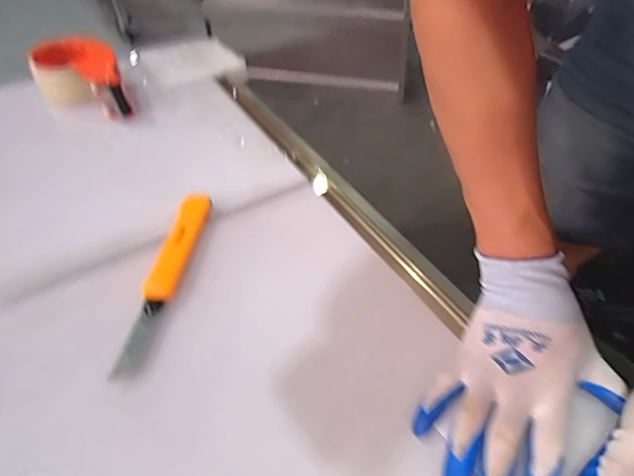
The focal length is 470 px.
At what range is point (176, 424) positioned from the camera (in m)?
0.45

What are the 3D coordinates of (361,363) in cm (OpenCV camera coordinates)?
(4.3, 11.4, 42.9)

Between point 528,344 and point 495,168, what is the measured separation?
0.14 meters

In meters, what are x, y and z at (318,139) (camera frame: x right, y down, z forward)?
(0.013, -0.355, 1.674)

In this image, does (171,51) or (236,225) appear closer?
(236,225)

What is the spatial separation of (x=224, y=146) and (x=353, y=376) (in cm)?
39.5

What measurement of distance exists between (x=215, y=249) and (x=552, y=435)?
14.86 inches

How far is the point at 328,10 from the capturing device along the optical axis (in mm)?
1726

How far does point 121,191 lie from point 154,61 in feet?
0.85

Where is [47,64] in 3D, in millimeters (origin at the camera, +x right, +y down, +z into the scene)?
(-376, -248, 706)

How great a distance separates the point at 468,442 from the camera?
33.0cm

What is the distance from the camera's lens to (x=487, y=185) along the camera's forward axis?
36.5 centimetres

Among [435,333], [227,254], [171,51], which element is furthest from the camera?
[171,51]

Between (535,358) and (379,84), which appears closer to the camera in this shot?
(535,358)

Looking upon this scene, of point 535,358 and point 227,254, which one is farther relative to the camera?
point 227,254

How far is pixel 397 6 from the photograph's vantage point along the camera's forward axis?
1.51 metres

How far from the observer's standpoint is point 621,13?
0.42 meters

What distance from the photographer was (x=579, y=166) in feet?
1.67

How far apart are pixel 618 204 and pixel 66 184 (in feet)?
2.35

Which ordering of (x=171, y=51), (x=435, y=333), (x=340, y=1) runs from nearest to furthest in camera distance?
(x=435, y=333)
(x=171, y=51)
(x=340, y=1)

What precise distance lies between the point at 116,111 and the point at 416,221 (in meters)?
0.84

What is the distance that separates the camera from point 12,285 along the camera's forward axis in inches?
19.73

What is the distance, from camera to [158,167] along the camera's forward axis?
26.40 inches
